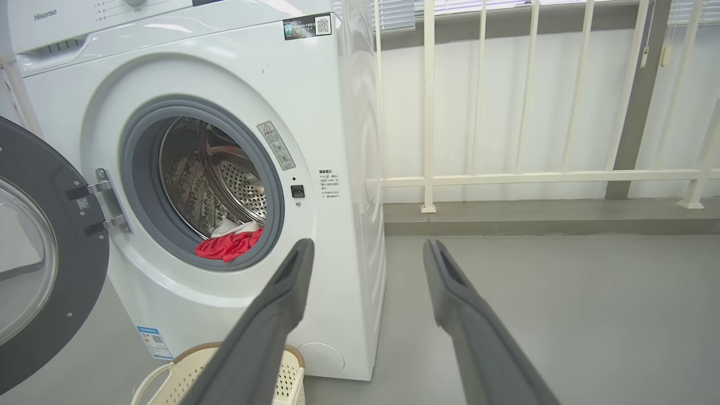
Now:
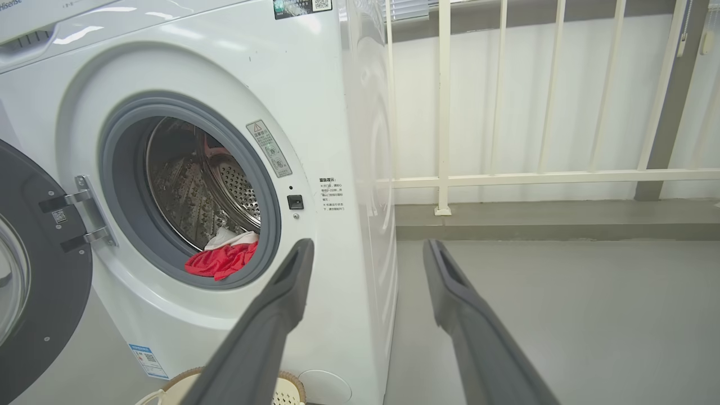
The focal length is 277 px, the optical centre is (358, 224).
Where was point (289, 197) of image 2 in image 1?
[292, 186]
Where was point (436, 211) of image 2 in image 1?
[422, 209]
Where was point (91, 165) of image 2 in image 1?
[112, 158]
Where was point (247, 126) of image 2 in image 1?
[258, 126]
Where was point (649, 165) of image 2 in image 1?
[615, 166]
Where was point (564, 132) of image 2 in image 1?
[539, 136]
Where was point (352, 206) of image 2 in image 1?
[347, 195]
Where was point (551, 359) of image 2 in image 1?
[521, 335]
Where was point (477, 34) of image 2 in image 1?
[460, 44]
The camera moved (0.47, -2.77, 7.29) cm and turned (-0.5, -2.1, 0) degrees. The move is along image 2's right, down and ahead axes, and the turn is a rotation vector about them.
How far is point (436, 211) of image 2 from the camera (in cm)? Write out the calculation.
Same point in image 1: (422, 209)
Lens distortion: small
Corrected for the turn = (422, 209) rotated by (0.5, 2.1, 0) degrees = (433, 206)
Parallax in y = 206 - 211 = -5 px, too small to triangulate
Depth ~ 130.5 cm
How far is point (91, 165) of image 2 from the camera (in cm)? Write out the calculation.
Same point in image 1: (112, 158)
Lens distortion: too large to triangulate
Depth ~ 45.4 cm
